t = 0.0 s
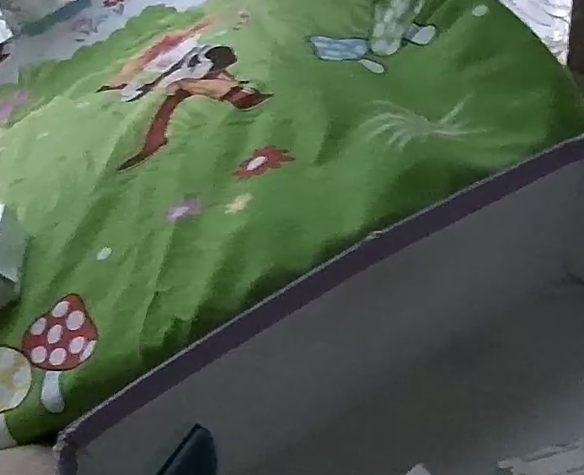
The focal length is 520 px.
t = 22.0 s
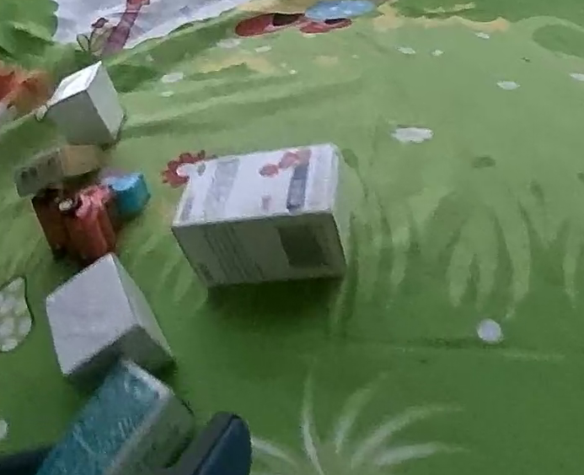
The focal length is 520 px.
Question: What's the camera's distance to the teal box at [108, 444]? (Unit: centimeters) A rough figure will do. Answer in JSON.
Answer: {"answer_cm": 17}

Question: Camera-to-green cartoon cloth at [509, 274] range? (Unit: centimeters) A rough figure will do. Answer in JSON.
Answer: {"answer_cm": 20}

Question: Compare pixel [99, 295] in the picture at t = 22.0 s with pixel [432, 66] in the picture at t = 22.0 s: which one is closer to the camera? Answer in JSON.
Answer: {"answer": "pixel [99, 295] in the picture at t = 22.0 s"}

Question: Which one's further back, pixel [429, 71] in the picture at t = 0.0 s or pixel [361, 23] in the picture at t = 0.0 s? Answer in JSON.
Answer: {"answer": "pixel [361, 23] in the picture at t = 0.0 s"}

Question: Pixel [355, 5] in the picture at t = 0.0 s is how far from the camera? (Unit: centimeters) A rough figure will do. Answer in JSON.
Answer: {"answer_cm": 37}

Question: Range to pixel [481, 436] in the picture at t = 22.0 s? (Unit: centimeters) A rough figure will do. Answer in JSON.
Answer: {"answer_cm": 16}

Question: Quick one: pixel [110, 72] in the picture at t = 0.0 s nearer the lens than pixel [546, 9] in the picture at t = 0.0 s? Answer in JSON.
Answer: {"answer": true}

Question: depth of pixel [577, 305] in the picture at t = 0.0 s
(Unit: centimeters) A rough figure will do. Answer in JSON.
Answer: {"answer_cm": 28}

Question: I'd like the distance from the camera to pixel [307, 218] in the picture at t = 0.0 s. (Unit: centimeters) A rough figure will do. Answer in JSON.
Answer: {"answer_cm": 25}

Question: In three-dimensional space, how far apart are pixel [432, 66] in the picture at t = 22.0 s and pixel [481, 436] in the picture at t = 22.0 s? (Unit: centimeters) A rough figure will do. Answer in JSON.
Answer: {"answer_cm": 24}

